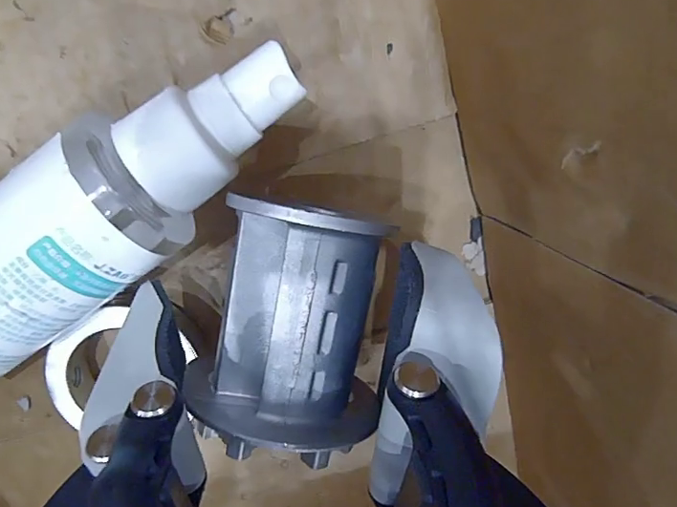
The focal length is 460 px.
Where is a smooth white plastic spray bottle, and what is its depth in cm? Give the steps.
Location: (19, 273)
Endpoints: (27, 159), (123, 290)
Size in the image = √((123 - 27)² + (290 - 159)²) = 162 px
Physical size ≈ 3.6 cm
Distance from the camera = focal length · physical size / size in the image = 460 · 3.6 / 162 = 10.2 cm
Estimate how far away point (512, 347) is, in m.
0.147
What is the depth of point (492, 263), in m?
0.143
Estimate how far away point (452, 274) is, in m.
0.106
